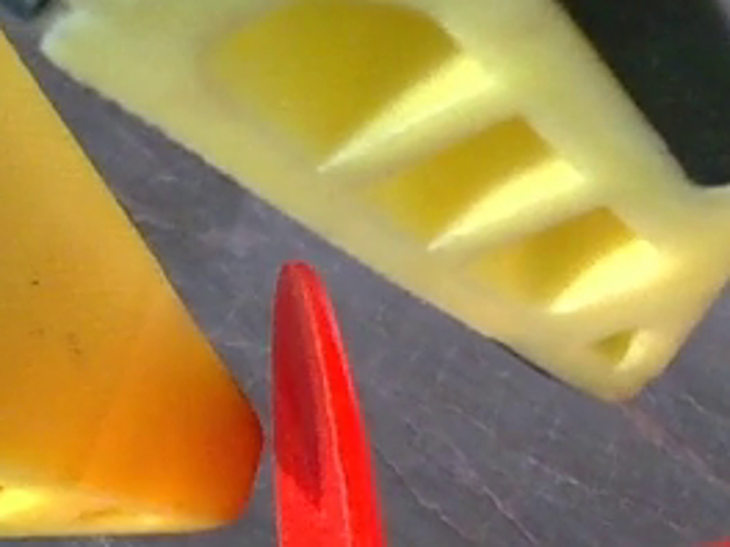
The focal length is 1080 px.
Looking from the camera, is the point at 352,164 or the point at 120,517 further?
the point at 120,517

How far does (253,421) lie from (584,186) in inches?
2.82

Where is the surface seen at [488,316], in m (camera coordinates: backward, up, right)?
(-0.073, -0.003, 0.008)

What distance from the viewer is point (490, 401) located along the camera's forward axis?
1.211ft

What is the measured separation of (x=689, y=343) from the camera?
1.447 feet

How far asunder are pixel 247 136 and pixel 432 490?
288 mm

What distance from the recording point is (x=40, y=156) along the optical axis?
0.371ft

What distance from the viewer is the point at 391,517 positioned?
12.51 inches

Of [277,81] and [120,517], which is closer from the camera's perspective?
[277,81]

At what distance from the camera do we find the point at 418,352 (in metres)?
0.372

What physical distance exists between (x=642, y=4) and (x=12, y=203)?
75mm

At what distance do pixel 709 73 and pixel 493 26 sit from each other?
1.2 centimetres

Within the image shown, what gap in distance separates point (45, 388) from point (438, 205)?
2.10 inches

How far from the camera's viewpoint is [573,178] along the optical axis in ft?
0.202

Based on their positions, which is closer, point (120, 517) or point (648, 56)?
point (648, 56)

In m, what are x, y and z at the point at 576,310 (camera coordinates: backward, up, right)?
(-0.074, -0.003, 0.015)

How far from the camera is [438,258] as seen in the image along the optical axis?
0.218ft

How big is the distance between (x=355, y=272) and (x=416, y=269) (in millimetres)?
320

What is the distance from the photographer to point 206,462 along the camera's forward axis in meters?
0.116

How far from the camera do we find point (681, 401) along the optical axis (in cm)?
41.2

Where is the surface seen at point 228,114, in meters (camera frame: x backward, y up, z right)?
(-0.053, 0.008, -0.007)
